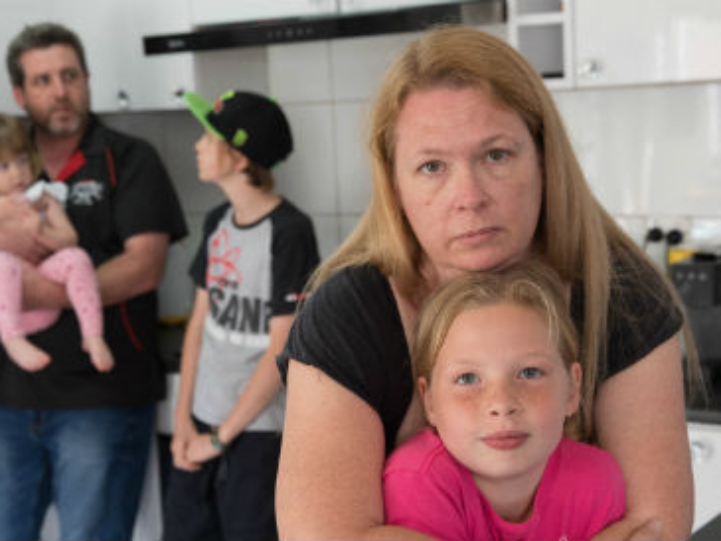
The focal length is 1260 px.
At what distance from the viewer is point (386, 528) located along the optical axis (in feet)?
4.05

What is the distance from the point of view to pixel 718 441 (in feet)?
8.85

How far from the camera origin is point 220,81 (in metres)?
3.44

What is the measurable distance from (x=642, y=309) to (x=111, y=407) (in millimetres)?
1869

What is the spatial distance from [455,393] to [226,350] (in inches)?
59.0

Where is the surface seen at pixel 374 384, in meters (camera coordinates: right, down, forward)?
(0.01, 0.12, 1.28)

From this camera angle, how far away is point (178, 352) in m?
3.33

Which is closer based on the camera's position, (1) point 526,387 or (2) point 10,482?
(1) point 526,387

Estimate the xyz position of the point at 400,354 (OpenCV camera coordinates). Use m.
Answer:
(0.04, 0.09, 1.31)

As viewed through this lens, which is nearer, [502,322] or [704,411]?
[502,322]

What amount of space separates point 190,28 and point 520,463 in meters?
2.32

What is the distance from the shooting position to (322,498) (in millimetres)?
1245

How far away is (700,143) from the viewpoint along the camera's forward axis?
3054 mm

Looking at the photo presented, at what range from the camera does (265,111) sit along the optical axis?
2715mm

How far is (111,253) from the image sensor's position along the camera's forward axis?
304 centimetres

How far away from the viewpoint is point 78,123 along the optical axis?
303 cm

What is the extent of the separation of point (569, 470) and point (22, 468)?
201 centimetres

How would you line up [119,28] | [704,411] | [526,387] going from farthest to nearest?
[119,28] > [704,411] > [526,387]

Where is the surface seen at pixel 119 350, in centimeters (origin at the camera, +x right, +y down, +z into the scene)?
(-59, 20, 304)

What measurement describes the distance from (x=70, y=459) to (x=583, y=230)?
1921 millimetres

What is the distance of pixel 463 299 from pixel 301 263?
4.34ft

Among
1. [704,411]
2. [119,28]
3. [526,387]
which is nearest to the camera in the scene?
[526,387]
